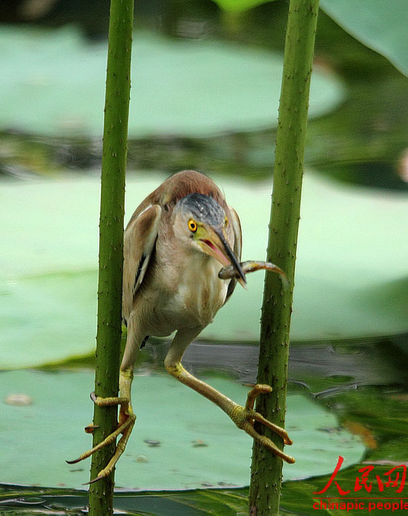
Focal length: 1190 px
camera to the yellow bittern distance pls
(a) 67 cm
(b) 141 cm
a
